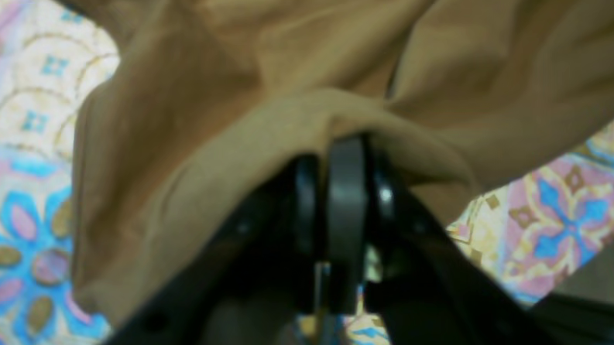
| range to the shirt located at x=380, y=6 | 23.3 cm |
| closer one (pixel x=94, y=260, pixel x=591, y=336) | Pixel x=94, y=260 |
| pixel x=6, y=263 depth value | 19.9 cm |
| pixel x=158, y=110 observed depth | 19.3 cm |
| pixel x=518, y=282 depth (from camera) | 23.0 cm |
